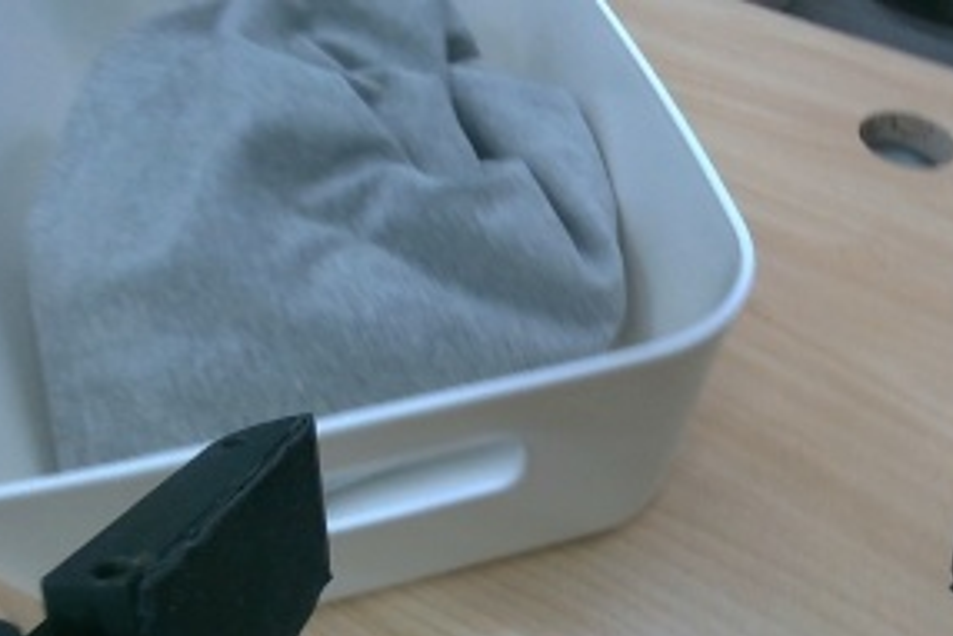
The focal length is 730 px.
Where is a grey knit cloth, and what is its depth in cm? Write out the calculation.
Pixel: (324, 224)
Edges: (31, 257), (592, 139)
Size in pixels = sqrt((592 - 31)^2 + (257 - 139)^2) = 573 px
Real size: about 17.6 cm
Distance from the camera = focal length * real size / size in pixels = 730 * 17.6 / 573 = 22.4 cm
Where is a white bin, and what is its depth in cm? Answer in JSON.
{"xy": [504, 464], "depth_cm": 18.3}
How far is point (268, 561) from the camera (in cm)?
7.6
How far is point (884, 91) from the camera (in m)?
0.395
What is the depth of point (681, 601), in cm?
21.8
